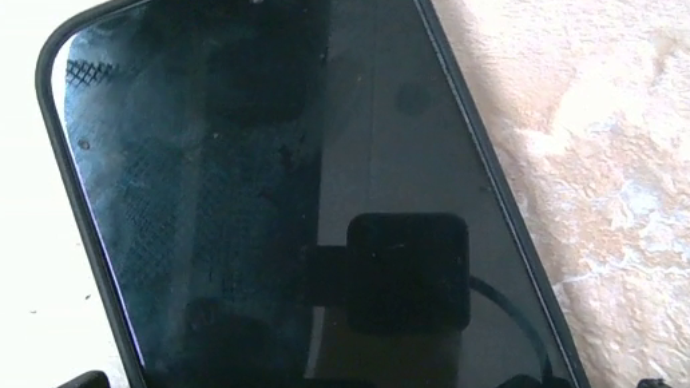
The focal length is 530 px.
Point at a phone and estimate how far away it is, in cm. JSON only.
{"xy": [356, 369], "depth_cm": 9.2}
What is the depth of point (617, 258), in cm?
10.1
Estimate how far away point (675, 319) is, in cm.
9.9
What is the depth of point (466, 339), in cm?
9.3
